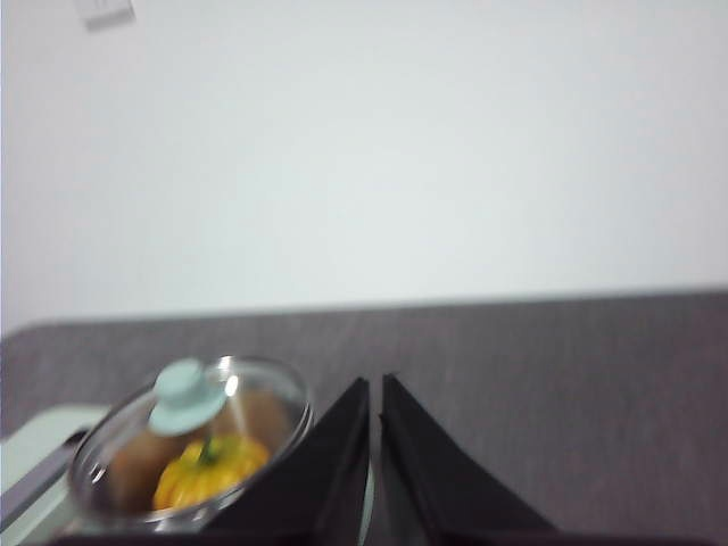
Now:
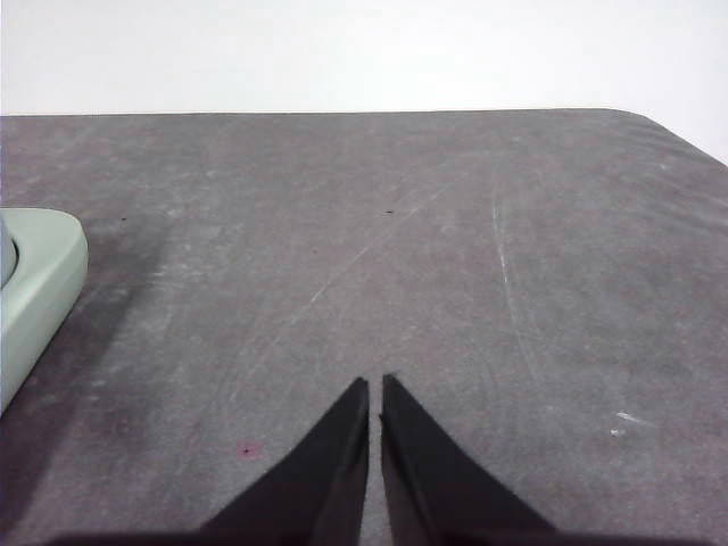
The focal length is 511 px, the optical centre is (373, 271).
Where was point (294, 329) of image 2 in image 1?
out of view
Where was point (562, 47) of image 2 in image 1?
out of view
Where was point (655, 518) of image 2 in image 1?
out of view
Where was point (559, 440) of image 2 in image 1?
out of view
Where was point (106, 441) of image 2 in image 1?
out of view
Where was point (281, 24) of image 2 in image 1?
[503, 230]
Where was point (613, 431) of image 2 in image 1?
out of view
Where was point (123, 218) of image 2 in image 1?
hidden
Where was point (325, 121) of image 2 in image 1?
[545, 307]
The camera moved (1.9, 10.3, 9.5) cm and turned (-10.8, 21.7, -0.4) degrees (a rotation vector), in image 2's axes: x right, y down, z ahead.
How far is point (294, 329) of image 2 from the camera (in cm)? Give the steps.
Same point in image 1: out of view, so can't triangulate
Estimated depth: about 32.0 cm
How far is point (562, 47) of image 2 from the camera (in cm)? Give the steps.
Same point in image 1: out of view, so can't triangulate
Estimated depth: about 66.4 cm
